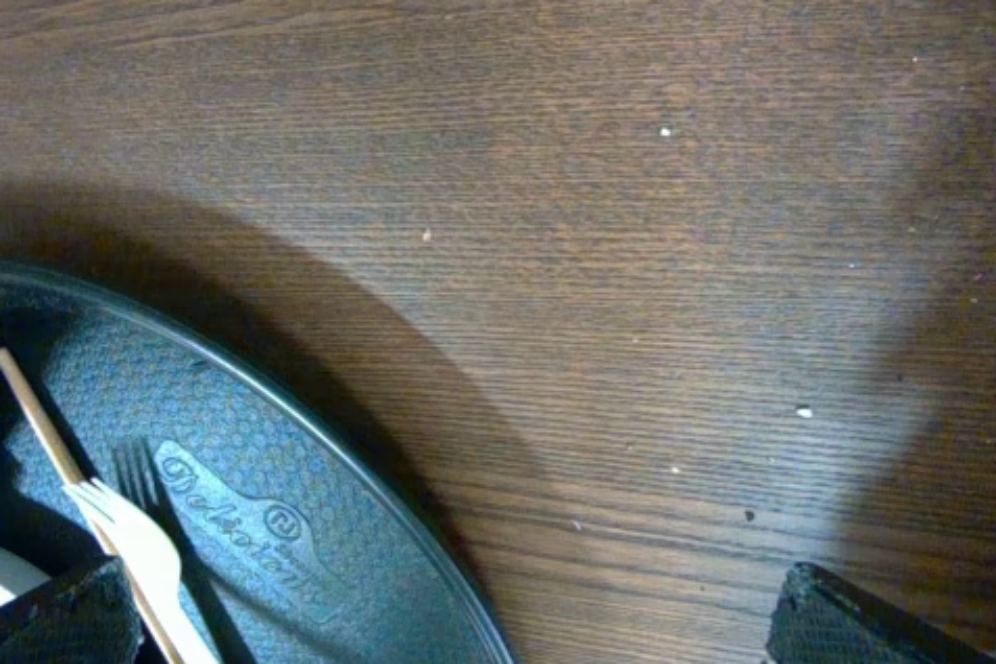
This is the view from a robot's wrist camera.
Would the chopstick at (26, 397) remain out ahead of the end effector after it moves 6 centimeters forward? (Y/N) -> Y
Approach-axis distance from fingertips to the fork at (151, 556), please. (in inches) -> ~5.0 inches
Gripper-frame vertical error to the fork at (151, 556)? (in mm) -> down by 106 millimeters
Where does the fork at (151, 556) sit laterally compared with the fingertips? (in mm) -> left by 115 millimeters
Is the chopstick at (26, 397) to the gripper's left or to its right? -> left
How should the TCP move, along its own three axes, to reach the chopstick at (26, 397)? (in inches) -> left by 6.1 inches, down by 1.9 inches, forward by 5.6 inches
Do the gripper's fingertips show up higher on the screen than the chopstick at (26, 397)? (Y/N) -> N
